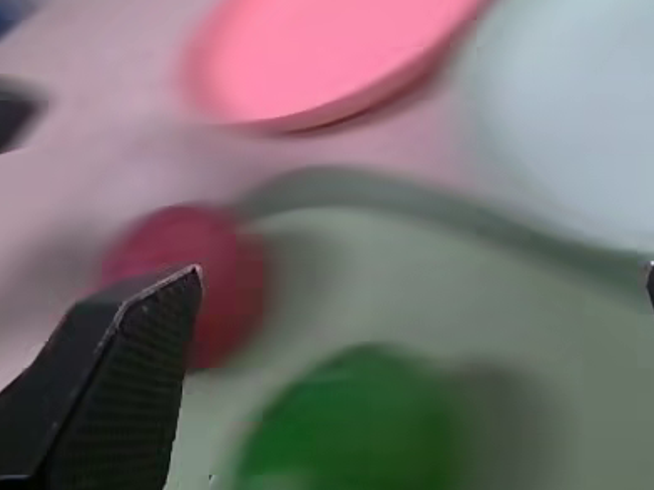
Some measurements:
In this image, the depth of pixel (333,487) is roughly 15 centimeters.
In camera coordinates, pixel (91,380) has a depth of 7 centimeters.
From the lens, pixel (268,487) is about 16 centimeters away.
